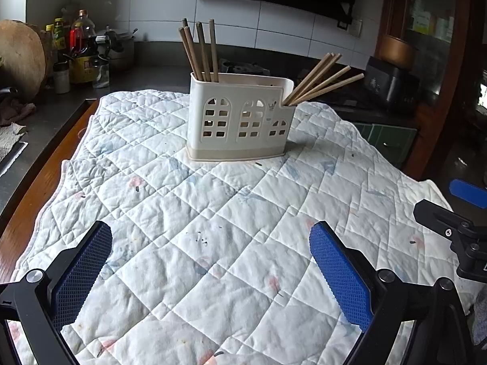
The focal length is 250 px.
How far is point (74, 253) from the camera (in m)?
0.08
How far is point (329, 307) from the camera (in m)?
0.21
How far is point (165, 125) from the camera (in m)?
0.55
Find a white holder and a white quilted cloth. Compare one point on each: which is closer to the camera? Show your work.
White holder: pixel (238, 118), depth ≈ 40.4 cm
White quilted cloth: pixel (211, 282), depth ≈ 23.8 cm
Compare the depths: 23.8 < 40.4
Closer to the camera: white quilted cloth
